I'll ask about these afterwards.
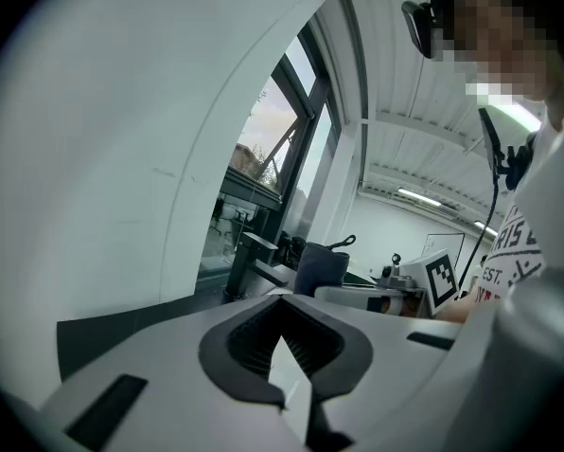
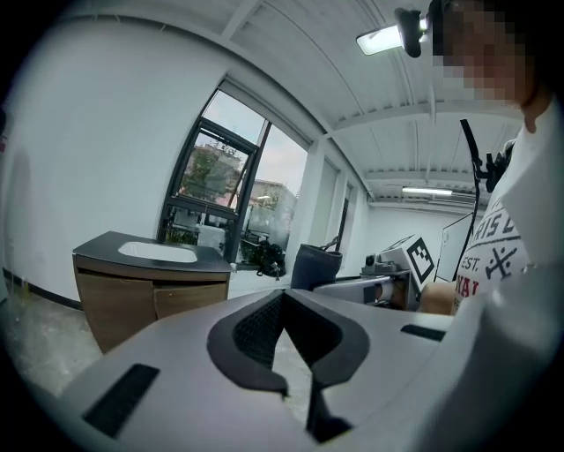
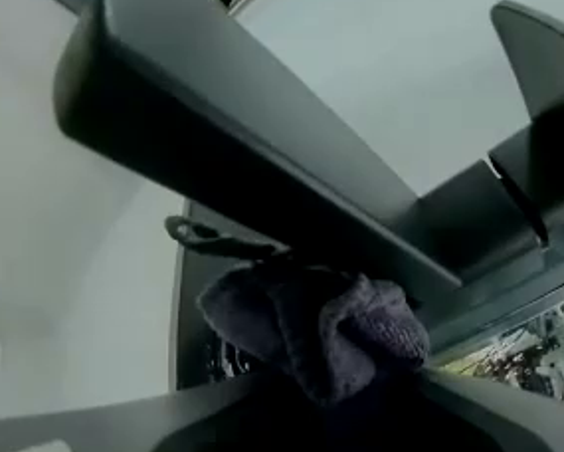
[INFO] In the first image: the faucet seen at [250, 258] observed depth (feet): 1.2
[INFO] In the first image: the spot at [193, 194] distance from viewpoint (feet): 0.9
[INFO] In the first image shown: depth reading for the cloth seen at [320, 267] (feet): 0.5
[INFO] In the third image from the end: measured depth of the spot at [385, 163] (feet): 9.2
